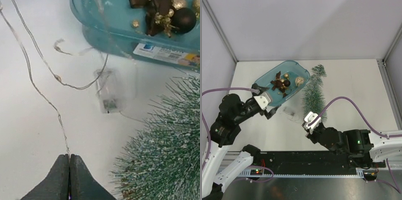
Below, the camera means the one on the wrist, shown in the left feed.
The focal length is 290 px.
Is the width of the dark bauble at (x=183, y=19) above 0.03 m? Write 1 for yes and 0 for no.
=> 1
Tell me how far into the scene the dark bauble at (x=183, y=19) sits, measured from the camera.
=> 53 cm
